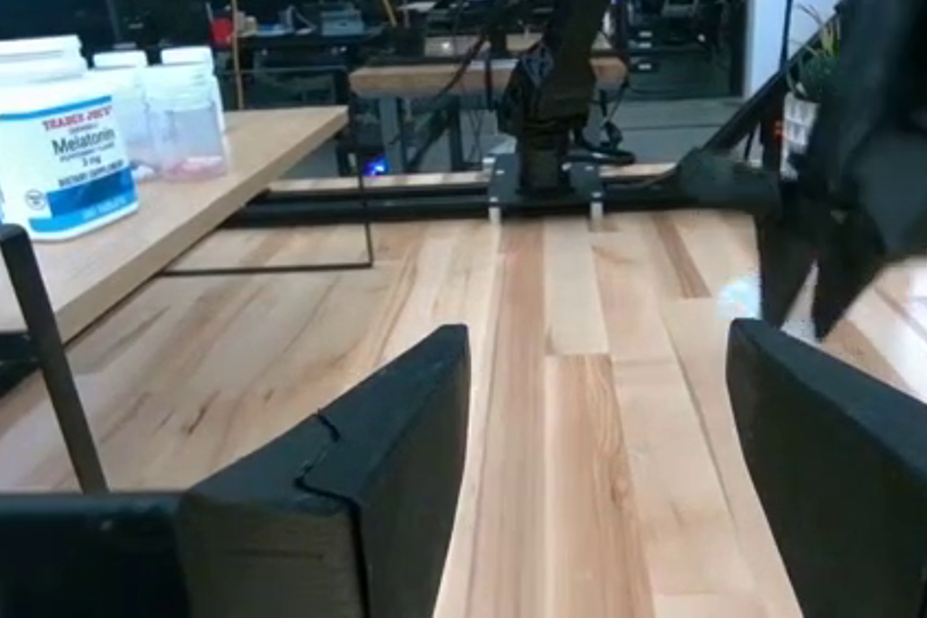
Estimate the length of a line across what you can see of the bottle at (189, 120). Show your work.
Physical span: about 3.2 cm
Opposite edges: (154, 127), (214, 116)
Span in pixels = sqrt((214 - 154)^2 + (127 - 116)^2) = 61 px
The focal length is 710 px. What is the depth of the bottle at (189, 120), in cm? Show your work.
Distance = focal length * physical span / span in pixels = 710 * 3.2 / 61 = 37.2 cm
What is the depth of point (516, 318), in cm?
53.8
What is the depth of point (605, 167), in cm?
82.4
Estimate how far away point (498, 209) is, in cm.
75.1
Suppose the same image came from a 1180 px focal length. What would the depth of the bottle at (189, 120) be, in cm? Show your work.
Distance = focal length * physical span / span in pixels = 1180 * 3.2 / 61 = 61.9 cm
